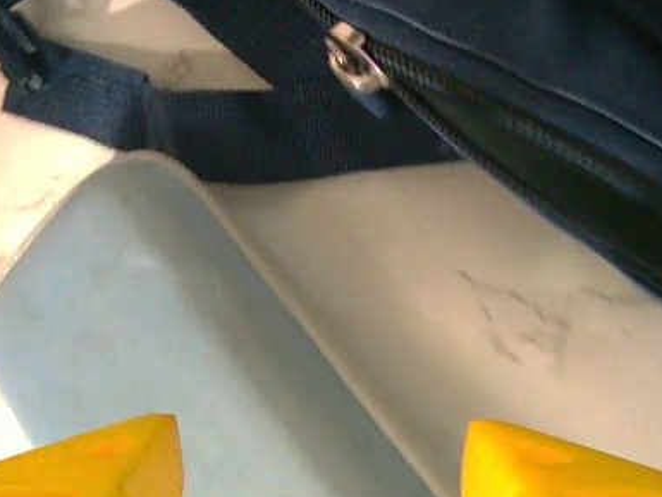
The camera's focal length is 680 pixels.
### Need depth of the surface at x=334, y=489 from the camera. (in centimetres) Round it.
Approx. 13 cm.

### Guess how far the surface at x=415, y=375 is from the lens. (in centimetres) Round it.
Approx. 17 cm.

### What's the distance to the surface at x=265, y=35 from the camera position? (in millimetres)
Approx. 167 mm.

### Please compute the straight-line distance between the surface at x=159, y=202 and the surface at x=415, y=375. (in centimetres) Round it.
Approx. 7 cm.

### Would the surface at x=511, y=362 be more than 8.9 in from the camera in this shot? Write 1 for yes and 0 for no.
0

